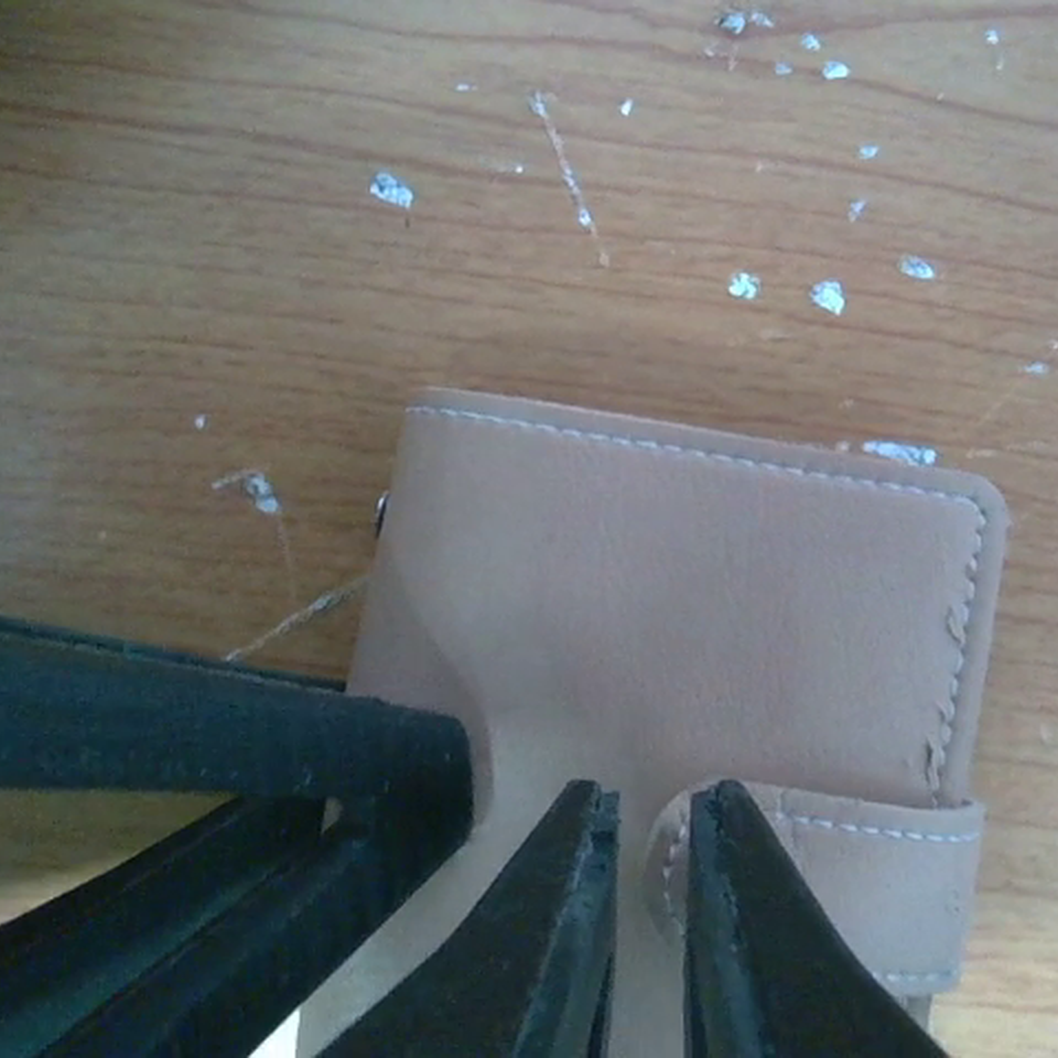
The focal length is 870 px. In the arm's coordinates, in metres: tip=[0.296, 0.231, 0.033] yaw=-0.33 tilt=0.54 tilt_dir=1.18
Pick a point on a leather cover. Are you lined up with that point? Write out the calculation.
Leather cover: pixel (655, 611)
Spot straight below the gripper: (663, 805)
Error right in the image ≈ -0.001 m
Error up in the image ≈ 0.023 m
Image right, in the arm's axes = (cos(yaw), sin(yaw)) = (cos(-0.33), sin(-0.33)) = (0.946, -0.324)
Image up, in the arm's axes = (-sin(yaw), cos(yaw)) = (0.324, 0.946)
Move = error right × image right + error up × image up = -0.001 × (0.946, -0.324) + 0.023 × (0.324, 0.946) = (0.007, 0.022) m
Target = tip + move = (0.296, 0.231) + (0.007, 0.022) = (0.303, 0.253) m
Distance to move = √(0.007² + 0.022²) = 0.023 m
Lined up (within 0.02 m)? 0.023 ≥ 0.02, so no
